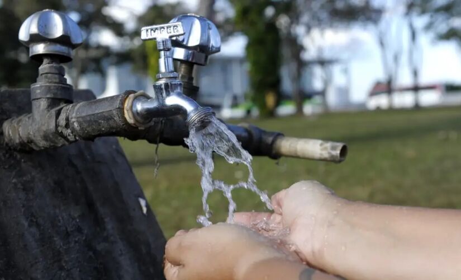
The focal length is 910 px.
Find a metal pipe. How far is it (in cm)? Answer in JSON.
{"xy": [310, 149], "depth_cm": 99.3}
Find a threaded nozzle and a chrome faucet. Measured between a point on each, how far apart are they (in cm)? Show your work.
Threaded nozzle: pixel (200, 118), depth ≈ 76.4 cm
Chrome faucet: pixel (167, 84), depth ≈ 78.5 cm
Gap in the image plane ≈ 4.2 cm
Depth gap = 78.5 - 76.4 = 2.1 cm
Straight-line distance = √(gap in the image plane² + depth gap²) = √(4.2² + 2.1²) = 4.7 cm
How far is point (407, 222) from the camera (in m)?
0.768
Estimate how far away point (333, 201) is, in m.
0.815
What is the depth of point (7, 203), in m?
0.875
